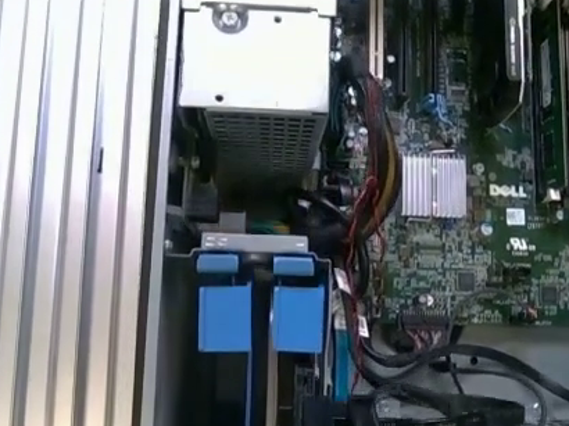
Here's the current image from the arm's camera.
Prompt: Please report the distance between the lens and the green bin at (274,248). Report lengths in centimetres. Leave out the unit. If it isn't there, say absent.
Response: absent

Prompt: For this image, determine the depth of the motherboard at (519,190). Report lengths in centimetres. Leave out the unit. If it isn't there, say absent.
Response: 38.0

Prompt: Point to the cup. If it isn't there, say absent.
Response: absent

